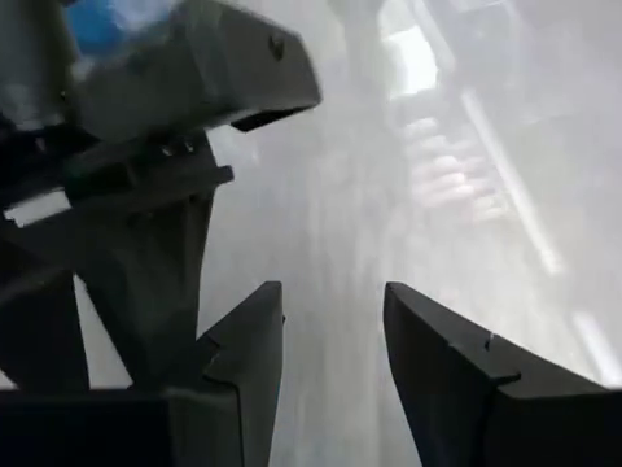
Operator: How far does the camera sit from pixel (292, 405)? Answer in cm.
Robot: around 17 cm
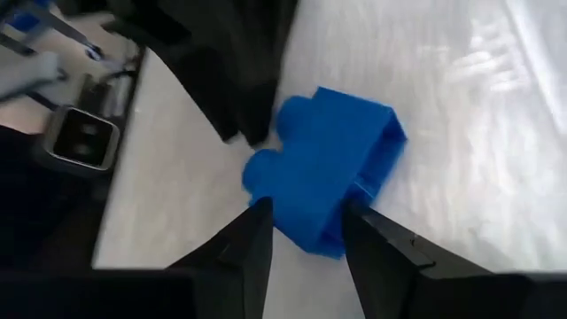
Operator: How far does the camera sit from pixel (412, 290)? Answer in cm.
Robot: around 6 cm
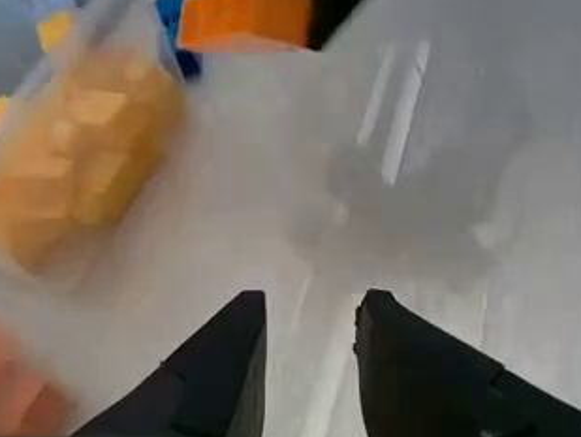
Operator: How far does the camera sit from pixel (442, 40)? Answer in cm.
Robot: around 51 cm
